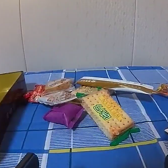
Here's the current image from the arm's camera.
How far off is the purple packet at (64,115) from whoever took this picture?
24.6 cm

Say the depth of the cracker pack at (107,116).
23.6 cm

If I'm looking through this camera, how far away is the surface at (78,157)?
19.4 cm

